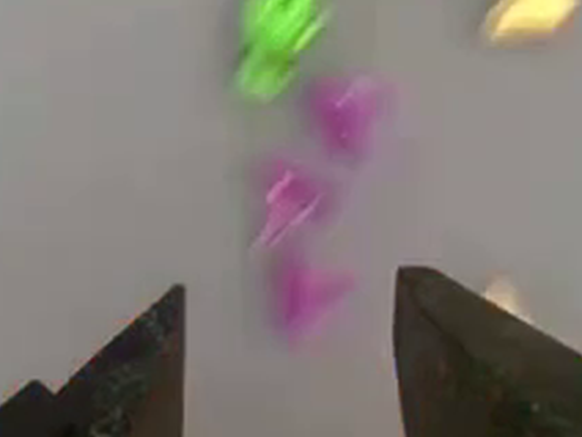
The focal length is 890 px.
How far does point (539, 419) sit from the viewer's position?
0.072 m

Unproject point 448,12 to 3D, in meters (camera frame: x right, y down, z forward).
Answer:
(0.042, -0.056, 0.246)

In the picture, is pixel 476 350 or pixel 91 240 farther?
pixel 91 240

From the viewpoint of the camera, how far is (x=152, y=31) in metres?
0.217

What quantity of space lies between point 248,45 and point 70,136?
0.050m

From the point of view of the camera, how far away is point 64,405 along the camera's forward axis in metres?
0.069

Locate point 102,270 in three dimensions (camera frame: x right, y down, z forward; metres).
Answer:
(-0.046, 0.012, 0.212)

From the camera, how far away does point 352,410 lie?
23.4 cm

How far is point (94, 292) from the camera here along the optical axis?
21.1 cm

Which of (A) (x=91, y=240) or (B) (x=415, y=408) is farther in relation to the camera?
(A) (x=91, y=240)

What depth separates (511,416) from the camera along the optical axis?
7.7cm

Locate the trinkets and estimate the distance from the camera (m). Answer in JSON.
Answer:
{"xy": [278, 23], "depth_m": 0.218}

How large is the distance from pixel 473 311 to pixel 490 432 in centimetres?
1.6

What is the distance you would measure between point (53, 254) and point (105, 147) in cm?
2.9

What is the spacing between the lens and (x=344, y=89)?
0.768ft

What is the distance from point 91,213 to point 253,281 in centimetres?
4.4

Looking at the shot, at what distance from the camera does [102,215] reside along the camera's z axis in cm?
21.2
